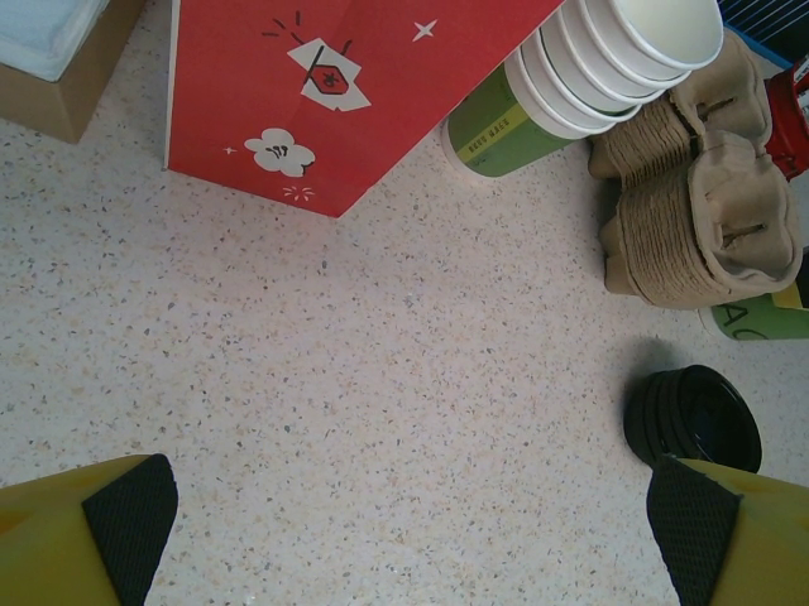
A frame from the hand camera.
Taking the red bag seen at [301, 97] as reference, does the green paper cup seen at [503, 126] lie to the right or left of it in the picture? Answer: right
With the camera as the reference point, is the green paper cup closer or farther than the red bag seen at [301, 97]? Answer: farther
